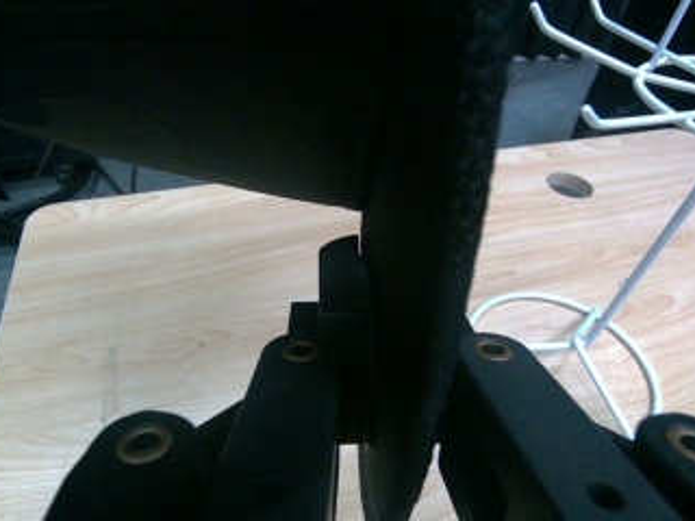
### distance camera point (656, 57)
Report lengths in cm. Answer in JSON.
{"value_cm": 22.7}

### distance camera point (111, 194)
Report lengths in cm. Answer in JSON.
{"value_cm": 136.4}

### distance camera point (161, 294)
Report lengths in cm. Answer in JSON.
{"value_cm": 36.2}

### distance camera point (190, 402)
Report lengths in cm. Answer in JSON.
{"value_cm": 30.0}

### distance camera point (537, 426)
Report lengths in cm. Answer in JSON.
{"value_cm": 6.0}

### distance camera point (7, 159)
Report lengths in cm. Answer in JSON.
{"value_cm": 117.8}

